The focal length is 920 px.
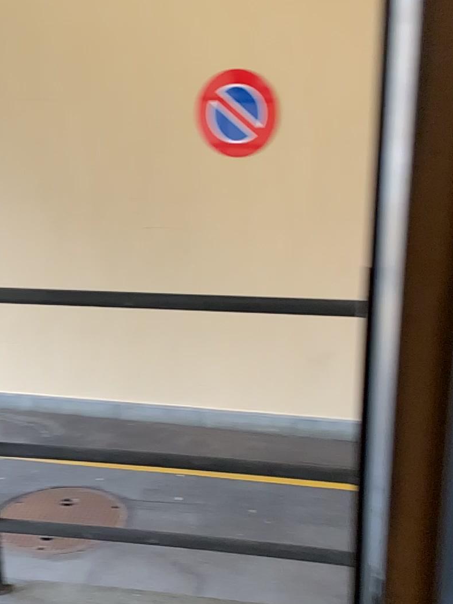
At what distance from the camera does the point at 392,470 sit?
0.80 metres

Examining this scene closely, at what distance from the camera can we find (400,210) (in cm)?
73

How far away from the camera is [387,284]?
2.51 ft

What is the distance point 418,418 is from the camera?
30.4 inches

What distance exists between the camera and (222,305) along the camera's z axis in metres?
2.37

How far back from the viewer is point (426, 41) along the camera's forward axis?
70 cm

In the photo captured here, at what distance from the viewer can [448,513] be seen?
0.81 metres
